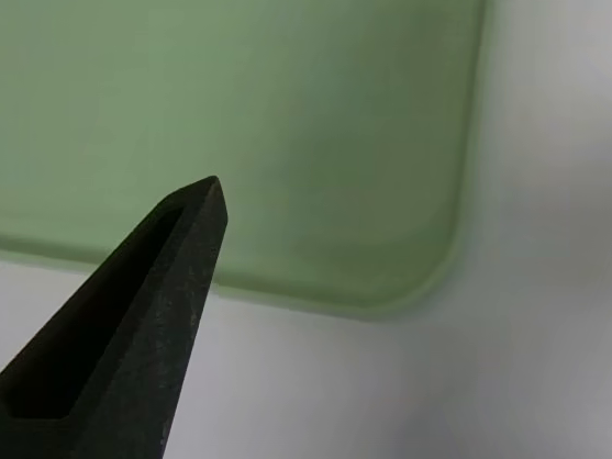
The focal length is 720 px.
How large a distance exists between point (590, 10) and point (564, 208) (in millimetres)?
65

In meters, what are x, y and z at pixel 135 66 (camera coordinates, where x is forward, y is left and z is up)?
(0.280, 0.061, 0.061)

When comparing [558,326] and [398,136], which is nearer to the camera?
[558,326]

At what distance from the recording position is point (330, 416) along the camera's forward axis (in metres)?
0.243

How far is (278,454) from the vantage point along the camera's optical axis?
250mm

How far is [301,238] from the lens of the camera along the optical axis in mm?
250

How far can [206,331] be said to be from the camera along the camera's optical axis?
0.263 meters

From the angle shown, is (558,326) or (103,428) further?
(558,326)

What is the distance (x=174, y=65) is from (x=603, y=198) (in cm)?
16.1

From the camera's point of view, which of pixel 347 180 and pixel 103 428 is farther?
pixel 347 180

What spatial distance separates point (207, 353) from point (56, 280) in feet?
0.226

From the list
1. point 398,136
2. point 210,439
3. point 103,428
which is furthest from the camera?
point 210,439

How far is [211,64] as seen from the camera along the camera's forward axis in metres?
0.268

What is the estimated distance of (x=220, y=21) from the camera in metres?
0.268

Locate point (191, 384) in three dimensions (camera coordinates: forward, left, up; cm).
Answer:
(26.4, 3.9, -5.5)

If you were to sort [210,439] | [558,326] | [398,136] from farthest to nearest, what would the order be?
1. [210,439]
2. [398,136]
3. [558,326]

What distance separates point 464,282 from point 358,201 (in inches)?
1.78

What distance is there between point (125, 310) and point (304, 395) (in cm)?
16.1

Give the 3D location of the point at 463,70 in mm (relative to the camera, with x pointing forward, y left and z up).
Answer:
(231, -52, 53)

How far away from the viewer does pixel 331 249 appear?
9.65 inches

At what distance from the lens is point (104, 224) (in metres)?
0.281

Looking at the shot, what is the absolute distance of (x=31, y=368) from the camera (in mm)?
86

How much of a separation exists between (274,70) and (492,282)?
107mm
